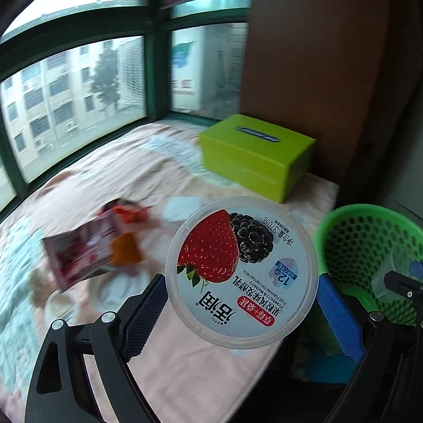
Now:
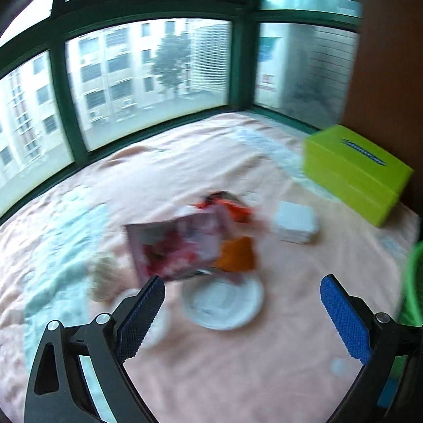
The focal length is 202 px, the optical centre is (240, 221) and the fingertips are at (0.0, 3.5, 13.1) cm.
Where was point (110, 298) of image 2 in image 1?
[43, 303]
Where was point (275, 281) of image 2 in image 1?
[163, 269]
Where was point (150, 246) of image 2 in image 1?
[61, 253]
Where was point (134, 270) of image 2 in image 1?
[53, 275]
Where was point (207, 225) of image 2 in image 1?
[102, 229]
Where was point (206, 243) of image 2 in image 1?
[102, 244]
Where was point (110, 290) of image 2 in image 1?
[43, 295]
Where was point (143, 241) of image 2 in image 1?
[56, 250]
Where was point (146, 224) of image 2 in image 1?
[57, 235]
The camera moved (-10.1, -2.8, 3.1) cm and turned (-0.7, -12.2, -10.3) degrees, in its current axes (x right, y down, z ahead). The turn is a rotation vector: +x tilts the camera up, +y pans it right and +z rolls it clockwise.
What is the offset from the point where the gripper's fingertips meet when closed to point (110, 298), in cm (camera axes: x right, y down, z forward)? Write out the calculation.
Same point in image 1: (43, 303)
Lens distortion: too large to triangulate
Estimated depth ~ 20.2 cm
Right of the camera ~ -16.4 cm
Down from the camera ~ 9.7 cm
From the fingertips = (right, down, depth) - fingertips = (-16.4, 9.7, 20.2) - (0.0, 3.5, 13.1) = (-16.4, 6.2, 7.1) cm
Would the fingertips close on that exact spot? no
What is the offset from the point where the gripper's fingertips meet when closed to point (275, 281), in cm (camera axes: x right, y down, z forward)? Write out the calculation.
Same point in image 1: (163, 269)
Lens distortion: too large to triangulate
Estimated depth ~ 24.9 cm
Right of the camera ~ 4.5 cm
Down from the camera ~ 7.8 cm
From the fingertips = (right, down, depth) - fingertips = (4.5, 7.8, 24.9) - (0.0, 3.5, 13.1) = (4.5, 4.3, 11.8) cm
Would the fingertips close on that exact spot? no
